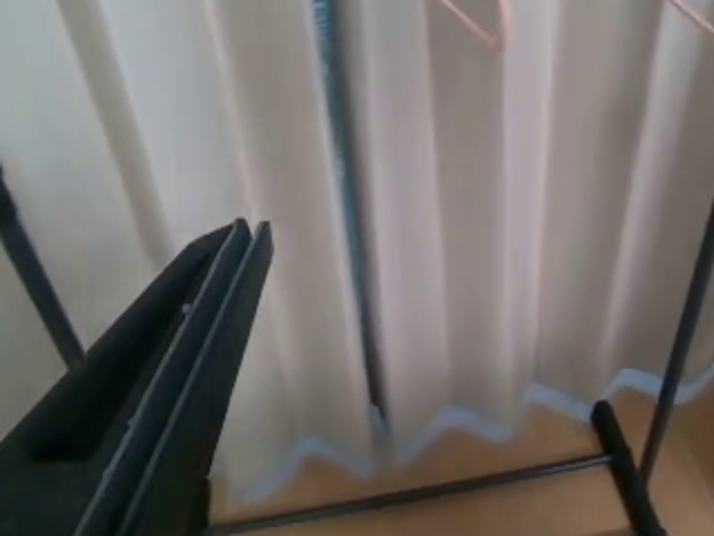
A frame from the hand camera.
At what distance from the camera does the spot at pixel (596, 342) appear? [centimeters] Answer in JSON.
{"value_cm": 122.0}
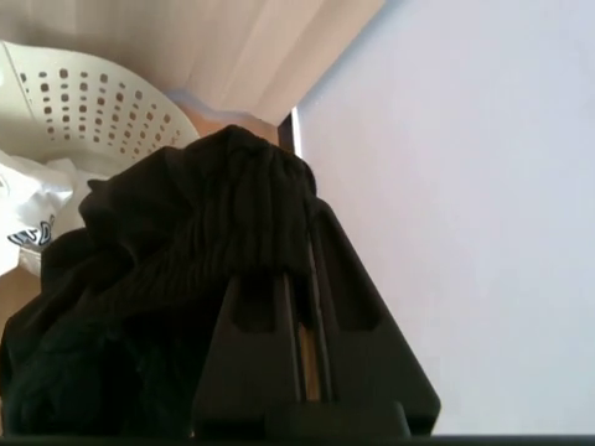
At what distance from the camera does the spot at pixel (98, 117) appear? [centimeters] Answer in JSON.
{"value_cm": 81.0}
